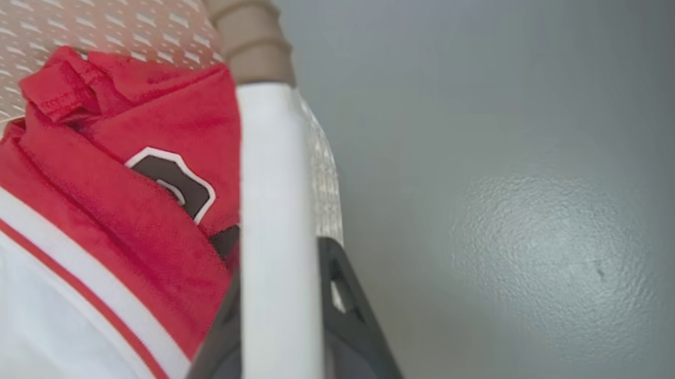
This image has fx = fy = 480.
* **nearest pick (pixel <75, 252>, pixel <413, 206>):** pixel <75, 252>
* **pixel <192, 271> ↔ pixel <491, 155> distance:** 0.16 m
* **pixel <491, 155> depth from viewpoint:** 0.25 m
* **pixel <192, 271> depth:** 0.16 m
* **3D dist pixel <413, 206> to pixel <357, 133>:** 0.05 m
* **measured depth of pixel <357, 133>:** 0.27 m
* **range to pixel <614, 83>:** 0.24 m
